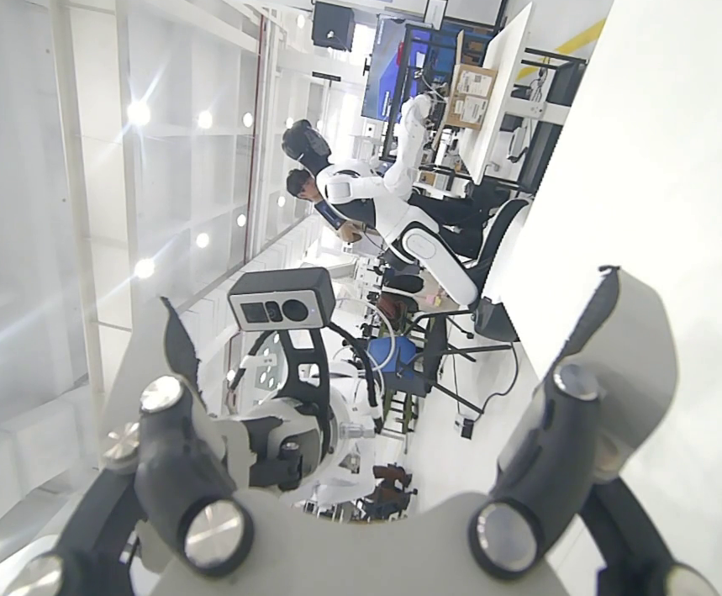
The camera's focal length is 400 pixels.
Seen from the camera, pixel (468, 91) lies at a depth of 58.9 in.
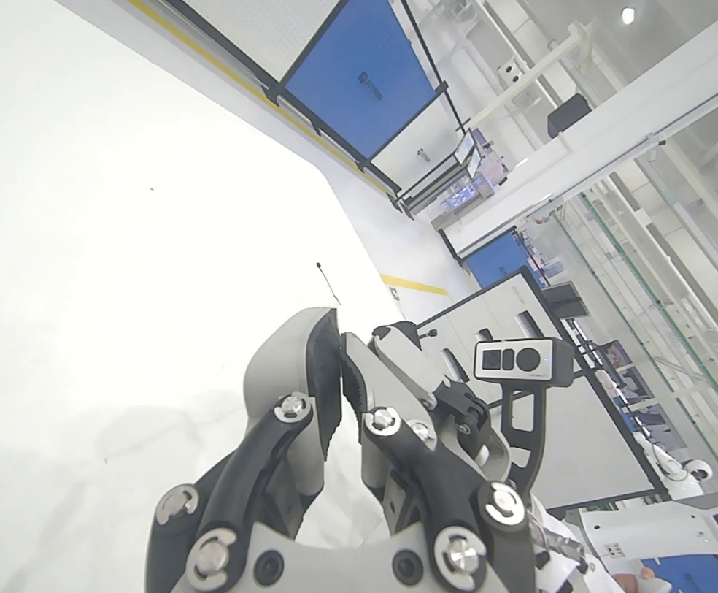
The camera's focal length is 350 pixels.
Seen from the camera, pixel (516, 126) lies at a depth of 165.7 in.
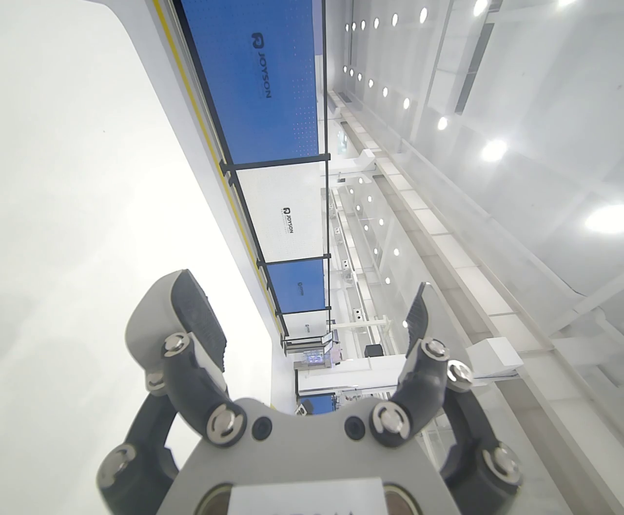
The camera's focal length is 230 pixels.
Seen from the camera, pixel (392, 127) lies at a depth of 219.6 in.
